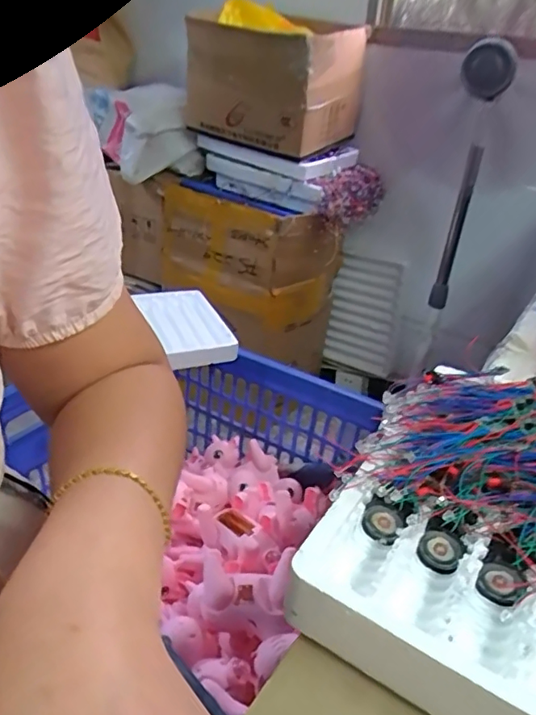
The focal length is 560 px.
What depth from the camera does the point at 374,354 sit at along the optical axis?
5.685 ft

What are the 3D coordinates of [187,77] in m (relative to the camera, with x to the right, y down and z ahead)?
(-0.196, -0.682, 1.359)

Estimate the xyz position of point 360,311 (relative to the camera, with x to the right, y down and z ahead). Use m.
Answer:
(0.281, -0.139, 1.697)

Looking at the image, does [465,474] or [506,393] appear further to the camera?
[506,393]

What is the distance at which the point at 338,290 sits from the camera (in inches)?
66.92

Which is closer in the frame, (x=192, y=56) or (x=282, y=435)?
(x=282, y=435)

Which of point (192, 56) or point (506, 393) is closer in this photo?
point (506, 393)

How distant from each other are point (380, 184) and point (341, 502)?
1241 millimetres

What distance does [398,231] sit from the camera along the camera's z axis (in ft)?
4.76

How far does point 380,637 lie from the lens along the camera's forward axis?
0.800 feet

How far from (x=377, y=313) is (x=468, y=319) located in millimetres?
343

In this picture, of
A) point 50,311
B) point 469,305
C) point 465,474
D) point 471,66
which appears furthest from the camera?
point 469,305

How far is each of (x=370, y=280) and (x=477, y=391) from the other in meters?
1.27

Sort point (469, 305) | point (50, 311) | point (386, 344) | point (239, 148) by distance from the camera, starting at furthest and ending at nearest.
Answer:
point (386, 344) → point (239, 148) → point (469, 305) → point (50, 311)

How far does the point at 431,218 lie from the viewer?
1.32 m

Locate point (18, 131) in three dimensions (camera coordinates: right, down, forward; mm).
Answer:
(-95, -86, 212)

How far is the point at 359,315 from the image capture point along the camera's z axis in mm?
1705

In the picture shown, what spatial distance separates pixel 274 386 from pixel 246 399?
95 millimetres

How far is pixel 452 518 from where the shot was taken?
306 millimetres

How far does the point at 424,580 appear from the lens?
0.30 m

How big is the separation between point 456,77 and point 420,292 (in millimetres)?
576

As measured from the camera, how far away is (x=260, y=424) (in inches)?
46.02

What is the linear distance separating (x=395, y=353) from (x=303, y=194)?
58.2 cm
